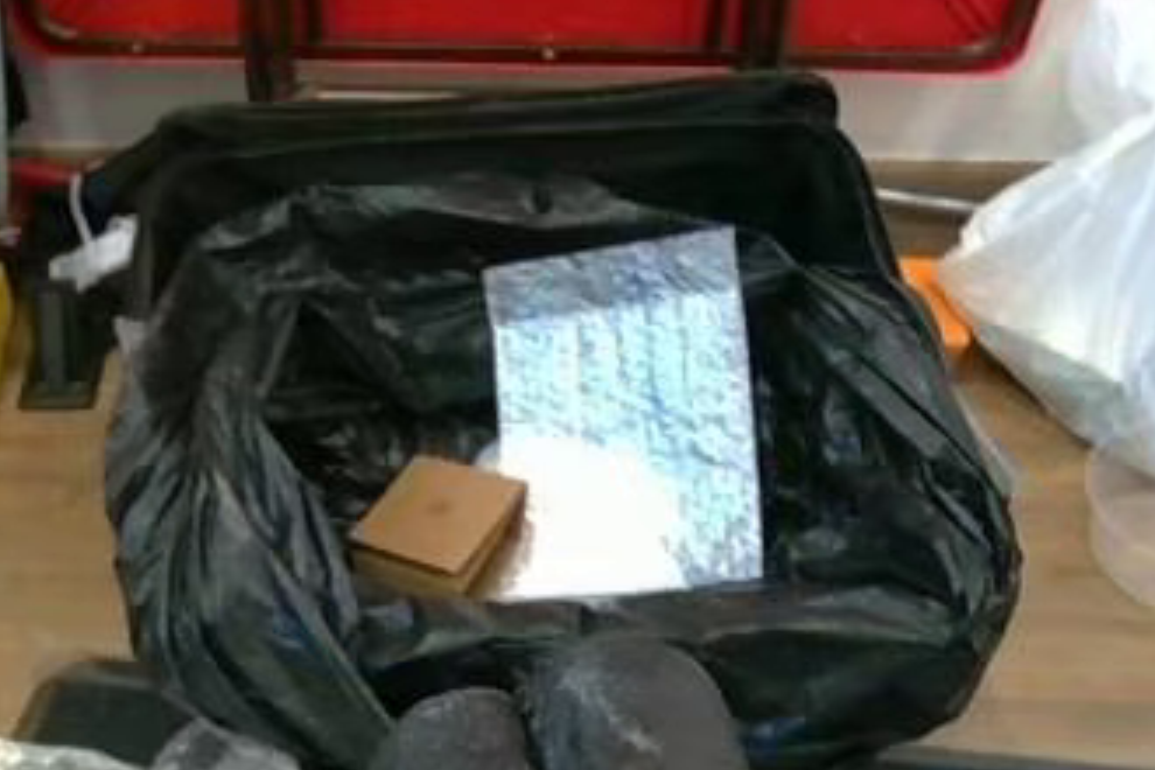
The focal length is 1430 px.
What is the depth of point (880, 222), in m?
0.925
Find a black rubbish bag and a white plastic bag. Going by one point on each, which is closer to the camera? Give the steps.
Black rubbish bag: at (313, 355), depth ≈ 91.5 cm
White plastic bag: at (1114, 274), depth ≈ 113.9 cm
Depths: 91.5 < 113.9
Answer: black rubbish bag
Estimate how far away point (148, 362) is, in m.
0.844
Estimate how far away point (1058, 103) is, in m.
1.299
